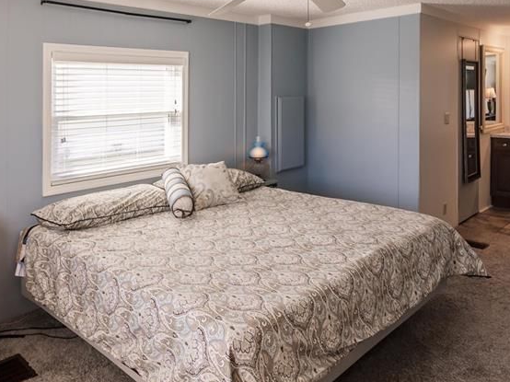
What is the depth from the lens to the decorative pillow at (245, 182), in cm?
444.7
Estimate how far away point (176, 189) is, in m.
3.637
